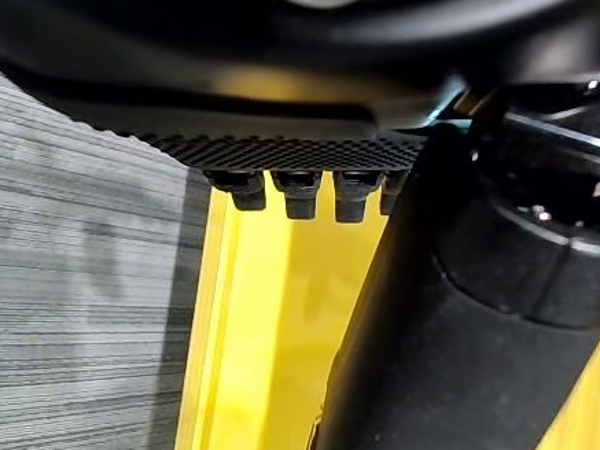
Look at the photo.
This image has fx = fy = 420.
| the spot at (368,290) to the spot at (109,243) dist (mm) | 610 |
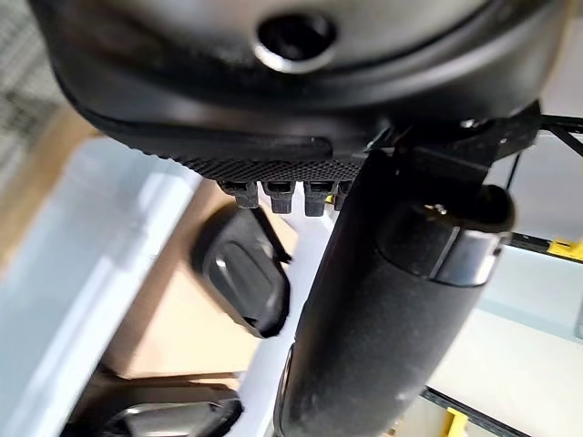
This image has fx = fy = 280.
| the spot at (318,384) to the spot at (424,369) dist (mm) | 29 |
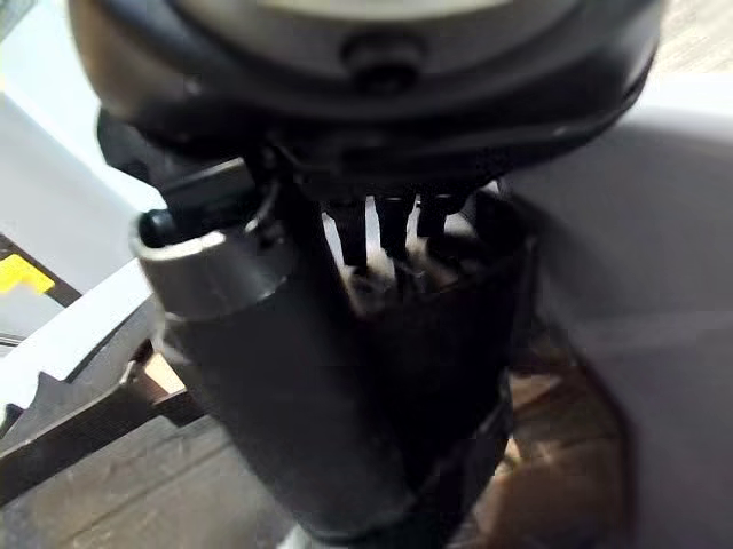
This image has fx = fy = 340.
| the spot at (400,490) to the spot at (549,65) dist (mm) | 89 |
